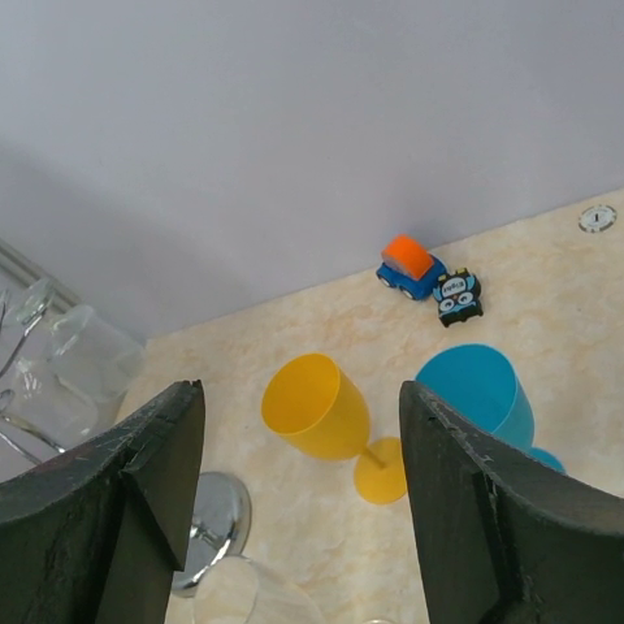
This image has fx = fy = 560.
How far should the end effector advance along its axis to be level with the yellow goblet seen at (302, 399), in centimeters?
Roughly 20.2 cm
